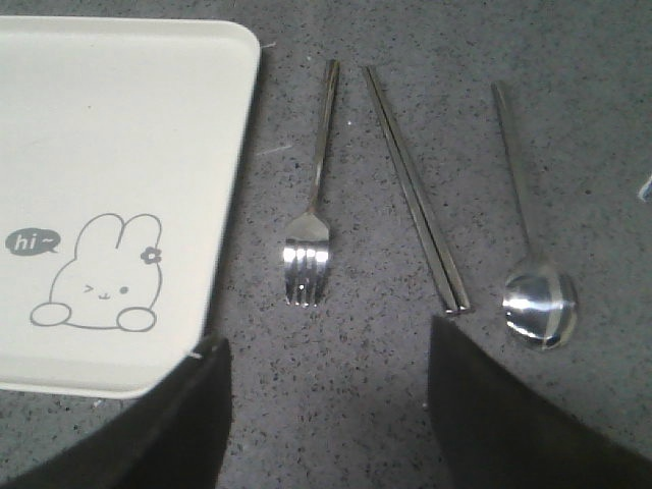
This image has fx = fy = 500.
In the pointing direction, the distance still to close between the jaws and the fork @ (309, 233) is 17.0 cm.
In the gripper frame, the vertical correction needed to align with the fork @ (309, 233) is 3.0 cm down.
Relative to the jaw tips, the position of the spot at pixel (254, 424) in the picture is lower.
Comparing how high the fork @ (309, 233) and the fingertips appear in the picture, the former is higher.
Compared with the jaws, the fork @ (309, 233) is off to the left.
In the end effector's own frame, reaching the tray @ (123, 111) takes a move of 13.9 cm left, 2.8 cm up and 24.8 cm forward.
